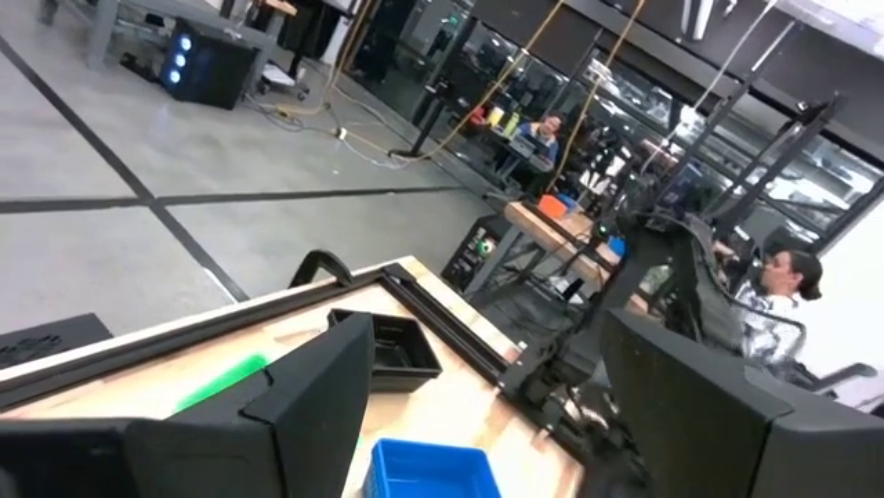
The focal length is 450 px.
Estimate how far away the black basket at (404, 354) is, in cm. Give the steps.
True span ≈ 12.1 cm
Edges: (406, 318), (406, 392)
Span in the image = 392 - 318 = 74 px
Depth = focal length * true span / span in the image = 450 * 12.1 / 74 = 73.6 cm
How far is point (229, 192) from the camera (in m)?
2.501
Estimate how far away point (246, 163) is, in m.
2.894
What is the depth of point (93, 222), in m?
1.761
